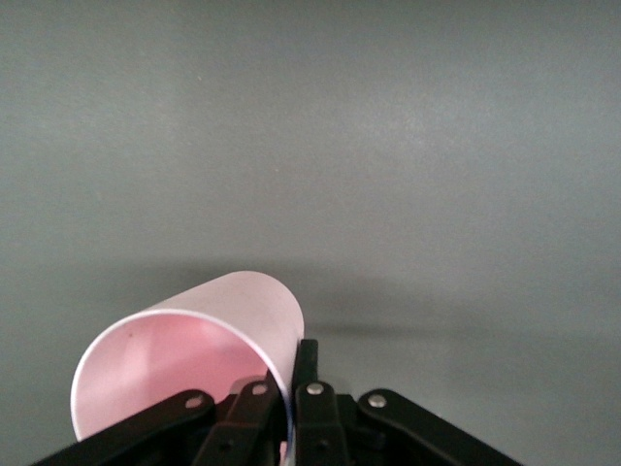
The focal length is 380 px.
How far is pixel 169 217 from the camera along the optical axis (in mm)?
274

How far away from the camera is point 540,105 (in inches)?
9.96

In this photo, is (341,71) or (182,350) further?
(341,71)

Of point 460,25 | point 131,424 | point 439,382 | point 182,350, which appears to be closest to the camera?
point 131,424

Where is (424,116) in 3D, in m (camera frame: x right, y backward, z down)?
(0.077, -0.258, -0.081)

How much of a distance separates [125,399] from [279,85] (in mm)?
210

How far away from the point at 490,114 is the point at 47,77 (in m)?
0.32

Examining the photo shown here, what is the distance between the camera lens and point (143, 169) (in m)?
0.27

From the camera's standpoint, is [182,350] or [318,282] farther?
[318,282]

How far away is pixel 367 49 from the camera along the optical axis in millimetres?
256

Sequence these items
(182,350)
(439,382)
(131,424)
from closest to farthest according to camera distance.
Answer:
(131,424), (182,350), (439,382)

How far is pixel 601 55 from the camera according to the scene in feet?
0.81

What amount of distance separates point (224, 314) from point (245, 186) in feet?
0.52

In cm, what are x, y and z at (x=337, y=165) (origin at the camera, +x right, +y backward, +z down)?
(1.7, -26.4, -4.8)

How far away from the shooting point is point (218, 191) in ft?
0.89

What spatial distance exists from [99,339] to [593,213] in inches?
11.88

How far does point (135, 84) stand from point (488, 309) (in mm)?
300

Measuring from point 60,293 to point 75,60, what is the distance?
173 millimetres

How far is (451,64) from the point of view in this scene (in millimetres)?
254

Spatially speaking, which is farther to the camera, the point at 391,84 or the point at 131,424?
the point at 391,84

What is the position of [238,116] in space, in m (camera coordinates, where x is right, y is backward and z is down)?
(-0.053, -0.265, -0.084)

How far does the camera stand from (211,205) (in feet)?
0.89

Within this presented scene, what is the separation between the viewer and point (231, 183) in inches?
10.61
